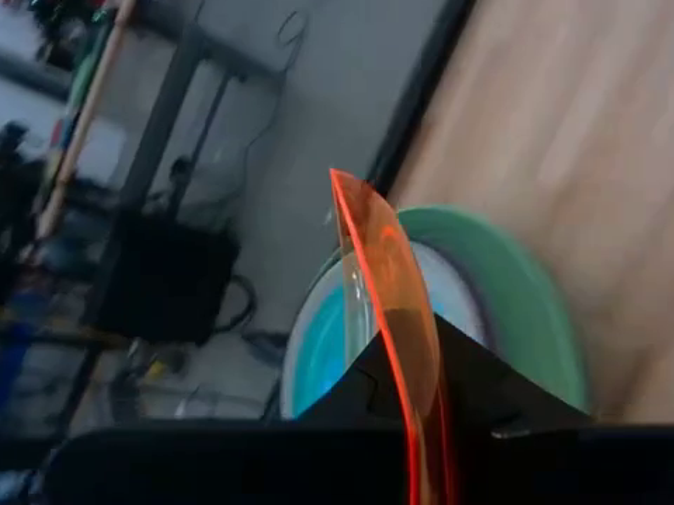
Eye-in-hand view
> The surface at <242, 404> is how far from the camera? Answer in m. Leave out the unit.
2.10
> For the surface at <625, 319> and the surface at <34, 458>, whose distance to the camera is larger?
surface at <34, 458>
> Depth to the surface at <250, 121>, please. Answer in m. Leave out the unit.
2.69
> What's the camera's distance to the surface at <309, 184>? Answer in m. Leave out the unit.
2.14
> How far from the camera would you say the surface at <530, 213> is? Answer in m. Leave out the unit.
0.30
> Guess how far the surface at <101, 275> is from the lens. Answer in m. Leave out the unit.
2.17
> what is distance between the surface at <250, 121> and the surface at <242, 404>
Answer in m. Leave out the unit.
1.57
